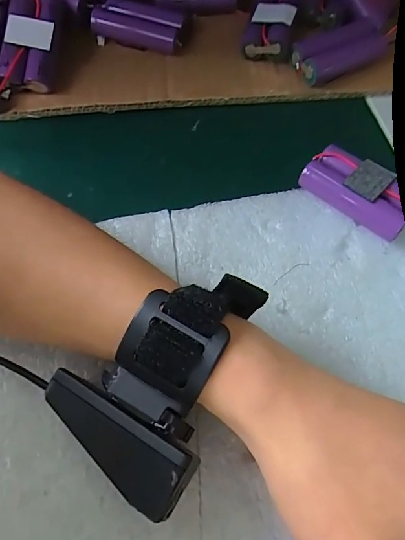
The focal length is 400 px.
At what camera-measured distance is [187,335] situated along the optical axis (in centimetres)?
14.4

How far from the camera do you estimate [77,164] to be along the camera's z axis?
317mm

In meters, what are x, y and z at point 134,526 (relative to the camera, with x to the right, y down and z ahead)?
(-0.030, 0.113, 0.174)

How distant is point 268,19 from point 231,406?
28.2 cm

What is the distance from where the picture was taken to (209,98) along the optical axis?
29.0 cm

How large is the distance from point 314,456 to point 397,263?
138 mm

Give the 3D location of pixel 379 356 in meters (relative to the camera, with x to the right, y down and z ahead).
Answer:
(0.091, 0.045, 0.204)

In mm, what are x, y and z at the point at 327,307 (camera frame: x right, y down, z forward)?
(68, 21, 216)

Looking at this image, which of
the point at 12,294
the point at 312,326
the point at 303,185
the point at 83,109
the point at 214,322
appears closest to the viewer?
the point at 214,322

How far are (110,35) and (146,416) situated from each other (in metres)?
0.29

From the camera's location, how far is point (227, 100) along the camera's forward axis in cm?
29.1

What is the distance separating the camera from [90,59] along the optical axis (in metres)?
0.30

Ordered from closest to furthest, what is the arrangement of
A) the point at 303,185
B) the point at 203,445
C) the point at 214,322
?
the point at 214,322 → the point at 203,445 → the point at 303,185

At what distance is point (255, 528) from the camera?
17.3 centimetres

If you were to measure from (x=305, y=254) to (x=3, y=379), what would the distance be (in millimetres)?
175

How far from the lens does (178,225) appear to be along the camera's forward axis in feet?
0.79

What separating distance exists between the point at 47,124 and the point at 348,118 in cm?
22.7

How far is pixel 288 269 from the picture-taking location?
0.22 metres

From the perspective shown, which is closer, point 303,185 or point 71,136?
point 303,185

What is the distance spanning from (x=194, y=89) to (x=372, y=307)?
194mm

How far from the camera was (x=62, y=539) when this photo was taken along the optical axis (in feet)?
0.56

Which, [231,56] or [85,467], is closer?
[85,467]

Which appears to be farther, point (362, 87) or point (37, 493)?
point (362, 87)
